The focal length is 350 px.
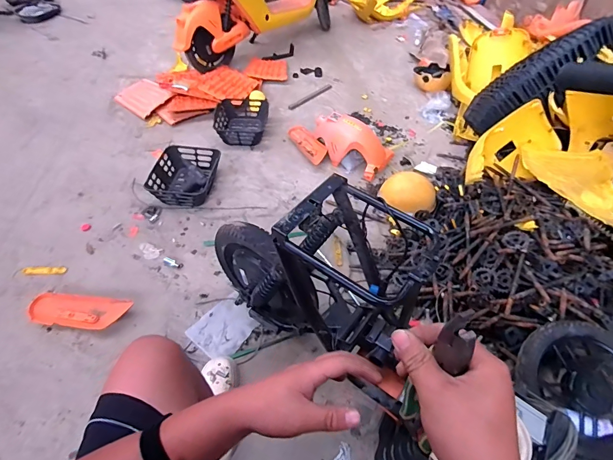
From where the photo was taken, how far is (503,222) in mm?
1394

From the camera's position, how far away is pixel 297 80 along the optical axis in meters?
2.564

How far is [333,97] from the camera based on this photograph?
2.458m

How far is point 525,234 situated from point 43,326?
1751 millimetres

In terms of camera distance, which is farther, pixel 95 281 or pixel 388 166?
pixel 388 166

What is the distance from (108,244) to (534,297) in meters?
1.653

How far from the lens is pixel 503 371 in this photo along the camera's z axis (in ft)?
0.874

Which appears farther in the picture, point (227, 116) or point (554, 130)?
point (227, 116)

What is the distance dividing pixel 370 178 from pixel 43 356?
59.77 inches

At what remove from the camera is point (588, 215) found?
145.1 cm

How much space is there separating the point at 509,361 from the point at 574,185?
0.879 metres

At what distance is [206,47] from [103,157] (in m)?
1.054

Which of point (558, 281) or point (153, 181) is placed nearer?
point (558, 281)

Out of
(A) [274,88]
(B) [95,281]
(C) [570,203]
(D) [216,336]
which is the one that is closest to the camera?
(D) [216,336]

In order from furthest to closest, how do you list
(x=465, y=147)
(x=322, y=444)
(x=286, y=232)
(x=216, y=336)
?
1. (x=465, y=147)
2. (x=216, y=336)
3. (x=322, y=444)
4. (x=286, y=232)

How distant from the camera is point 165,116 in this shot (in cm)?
209.4

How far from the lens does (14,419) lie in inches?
39.84

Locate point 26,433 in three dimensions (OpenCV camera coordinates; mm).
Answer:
(-799, 580, 998)

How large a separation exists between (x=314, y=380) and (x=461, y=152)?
1.984 metres

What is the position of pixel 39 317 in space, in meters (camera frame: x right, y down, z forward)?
(-0.902, 0.296, 1.184)

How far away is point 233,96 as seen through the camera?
2.206 m

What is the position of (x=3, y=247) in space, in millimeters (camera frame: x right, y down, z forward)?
(-1189, 67, 1372)

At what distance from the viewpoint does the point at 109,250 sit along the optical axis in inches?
56.56
